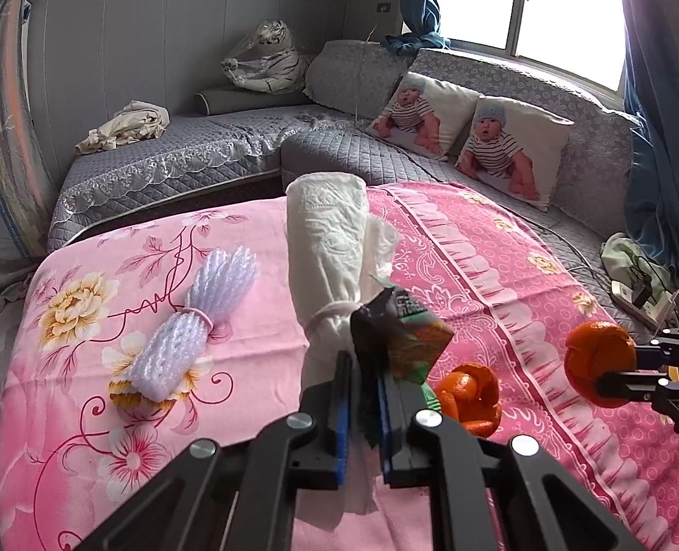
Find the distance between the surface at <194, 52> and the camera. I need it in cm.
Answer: 144.9 cm.
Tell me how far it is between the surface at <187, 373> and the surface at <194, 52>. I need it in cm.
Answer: 210.0 cm.
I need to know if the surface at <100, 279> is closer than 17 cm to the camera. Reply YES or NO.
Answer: NO.
